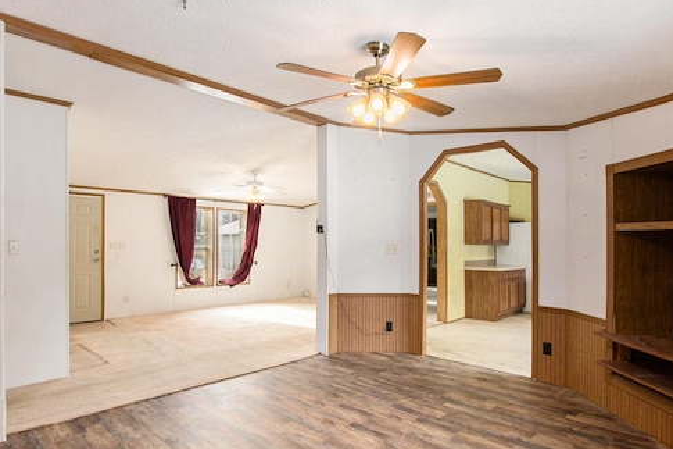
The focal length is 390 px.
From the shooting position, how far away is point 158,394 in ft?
10.1

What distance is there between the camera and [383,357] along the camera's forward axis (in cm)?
417

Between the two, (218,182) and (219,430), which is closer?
(219,430)

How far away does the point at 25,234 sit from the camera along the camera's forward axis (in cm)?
333

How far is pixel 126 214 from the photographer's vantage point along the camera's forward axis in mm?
6856

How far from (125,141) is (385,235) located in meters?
3.17

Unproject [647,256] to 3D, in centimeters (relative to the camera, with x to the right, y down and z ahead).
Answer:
(251, 27, 315)

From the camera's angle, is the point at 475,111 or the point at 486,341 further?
the point at 486,341

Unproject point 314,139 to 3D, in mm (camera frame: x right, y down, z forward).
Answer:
(-278, -1025, 4819)

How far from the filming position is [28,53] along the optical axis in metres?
2.64

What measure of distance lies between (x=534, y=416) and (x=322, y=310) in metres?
2.24

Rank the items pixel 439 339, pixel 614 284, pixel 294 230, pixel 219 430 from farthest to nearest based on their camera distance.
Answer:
pixel 294 230 > pixel 439 339 > pixel 614 284 > pixel 219 430

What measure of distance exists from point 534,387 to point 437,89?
2.74 metres

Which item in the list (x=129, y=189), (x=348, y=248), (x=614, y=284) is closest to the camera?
(x=614, y=284)

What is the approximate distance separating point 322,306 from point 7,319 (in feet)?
9.36

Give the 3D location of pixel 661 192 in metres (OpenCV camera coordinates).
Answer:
(2.63, -0.25, 3.19)

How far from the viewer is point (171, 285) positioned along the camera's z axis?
7.37 metres

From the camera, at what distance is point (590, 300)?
334cm

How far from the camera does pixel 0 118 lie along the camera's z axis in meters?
2.31

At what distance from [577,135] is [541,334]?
74.2 inches

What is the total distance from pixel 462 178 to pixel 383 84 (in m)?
4.88

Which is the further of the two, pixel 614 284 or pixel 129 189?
pixel 129 189

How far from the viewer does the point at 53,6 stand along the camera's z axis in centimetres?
211
